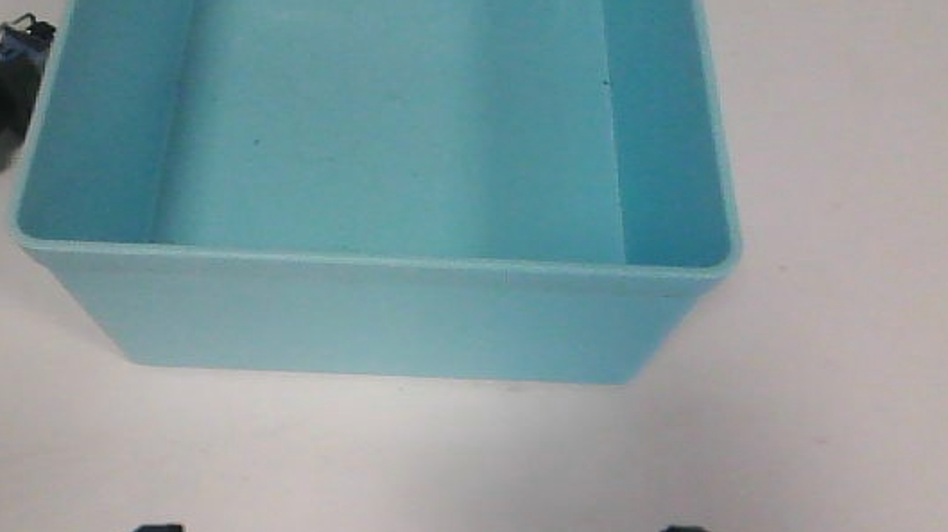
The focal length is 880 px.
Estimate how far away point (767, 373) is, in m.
0.39
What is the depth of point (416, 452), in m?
0.36
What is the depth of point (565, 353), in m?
0.35
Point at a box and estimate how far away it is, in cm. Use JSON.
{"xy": [434, 172], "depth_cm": 41.9}
